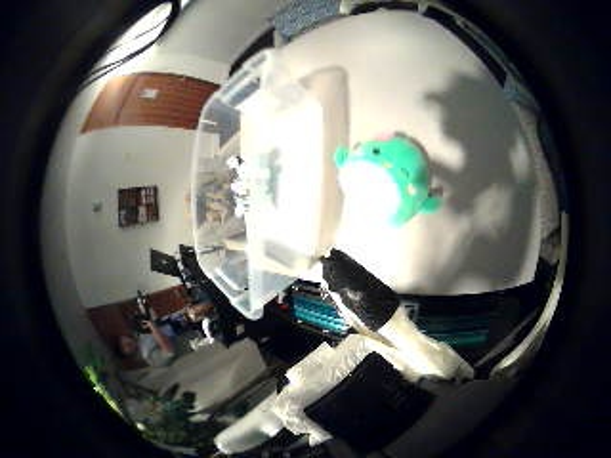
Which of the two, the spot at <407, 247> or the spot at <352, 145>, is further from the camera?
The spot at <352, 145>
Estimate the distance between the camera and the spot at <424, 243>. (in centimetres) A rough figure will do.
Approximately 20 centimetres
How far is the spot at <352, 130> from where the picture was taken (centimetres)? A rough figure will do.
Approximately 24 centimetres
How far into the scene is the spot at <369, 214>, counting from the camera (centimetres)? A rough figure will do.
Approximately 19 centimetres
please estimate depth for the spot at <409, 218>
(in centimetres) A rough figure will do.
Approximately 16 centimetres
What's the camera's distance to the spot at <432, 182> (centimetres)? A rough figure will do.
Approximately 18 centimetres
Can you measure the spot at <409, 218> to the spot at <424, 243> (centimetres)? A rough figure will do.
Approximately 8 centimetres
